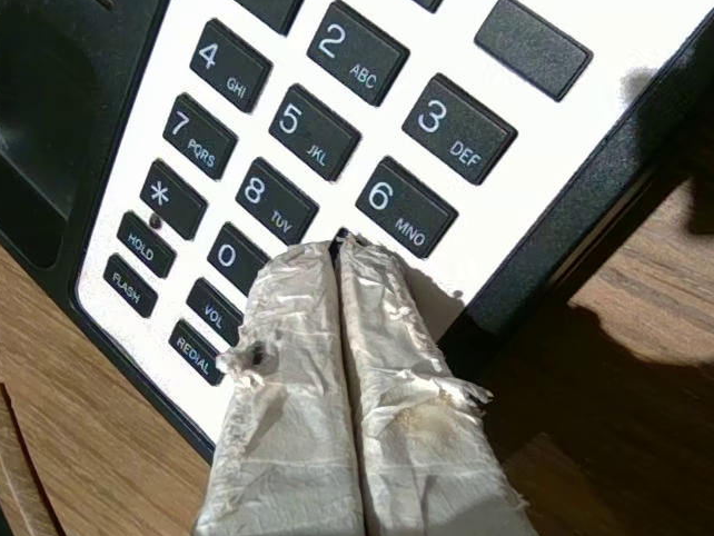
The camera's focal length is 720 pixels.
Verify: width of the keypad located at (355, 52) > 2.2 centimeters? Reply YES or NO. -> NO.
